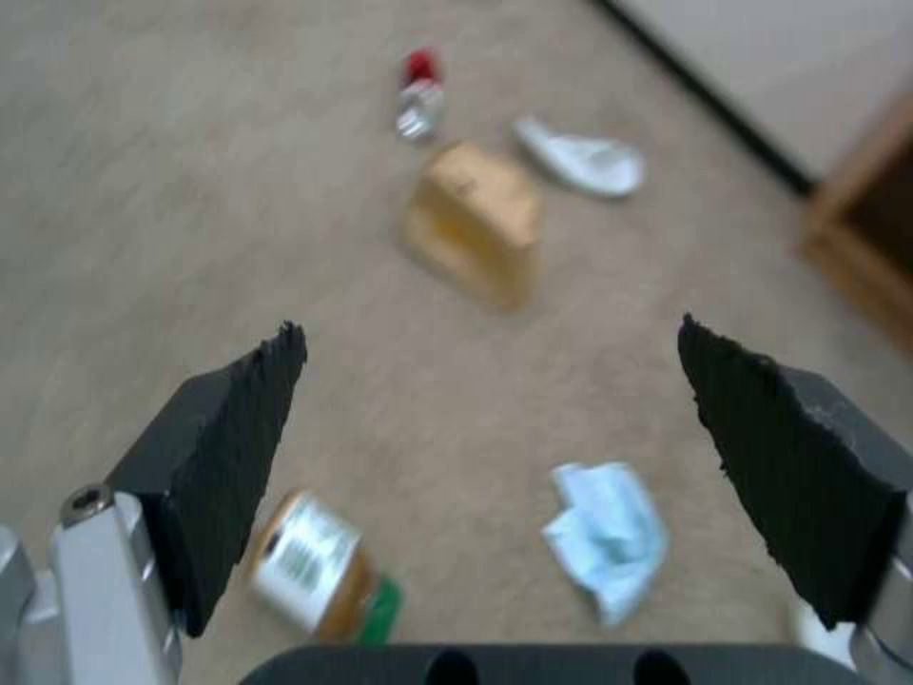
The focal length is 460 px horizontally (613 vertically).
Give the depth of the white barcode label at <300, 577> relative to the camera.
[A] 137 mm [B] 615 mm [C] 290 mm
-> C
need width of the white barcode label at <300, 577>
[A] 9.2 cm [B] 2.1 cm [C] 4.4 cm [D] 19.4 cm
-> C
